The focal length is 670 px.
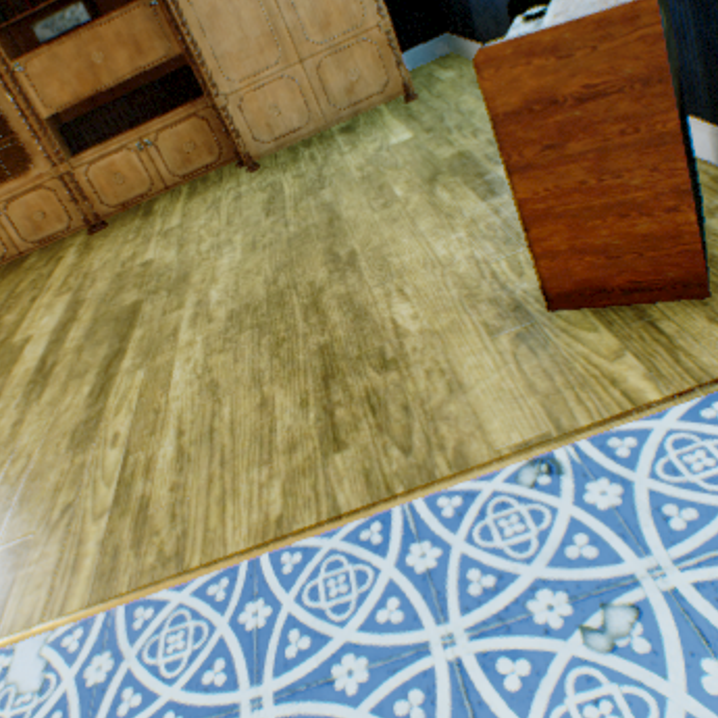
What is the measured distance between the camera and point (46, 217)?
5093 millimetres

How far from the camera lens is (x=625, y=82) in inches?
68.0

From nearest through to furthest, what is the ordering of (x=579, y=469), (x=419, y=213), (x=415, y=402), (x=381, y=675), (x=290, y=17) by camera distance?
(x=381, y=675)
(x=579, y=469)
(x=415, y=402)
(x=419, y=213)
(x=290, y=17)

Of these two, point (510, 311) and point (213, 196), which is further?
point (213, 196)

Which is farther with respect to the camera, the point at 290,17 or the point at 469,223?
the point at 290,17

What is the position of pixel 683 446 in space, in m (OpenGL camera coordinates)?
(0.74, -0.19, -1.71)

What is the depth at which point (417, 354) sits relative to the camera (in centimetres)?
234

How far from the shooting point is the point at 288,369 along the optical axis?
2556mm

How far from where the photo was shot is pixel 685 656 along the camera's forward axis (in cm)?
136

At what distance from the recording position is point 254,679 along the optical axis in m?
1.60

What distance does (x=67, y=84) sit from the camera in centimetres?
457

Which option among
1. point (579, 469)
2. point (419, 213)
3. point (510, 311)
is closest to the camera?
point (579, 469)

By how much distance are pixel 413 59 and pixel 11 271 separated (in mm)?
3864

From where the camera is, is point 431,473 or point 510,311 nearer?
point 431,473

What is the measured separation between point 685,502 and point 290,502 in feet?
3.27

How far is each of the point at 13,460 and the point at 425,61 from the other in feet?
15.1

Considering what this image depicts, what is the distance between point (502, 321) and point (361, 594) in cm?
105

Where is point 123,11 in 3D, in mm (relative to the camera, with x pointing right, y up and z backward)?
(-1705, 2526, -4376)

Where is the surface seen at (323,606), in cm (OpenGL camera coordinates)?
(-10, -58, -169)

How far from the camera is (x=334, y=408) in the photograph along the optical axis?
2269 millimetres

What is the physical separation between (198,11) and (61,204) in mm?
1937

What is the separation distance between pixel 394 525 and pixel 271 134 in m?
3.73

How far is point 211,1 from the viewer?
4221 millimetres
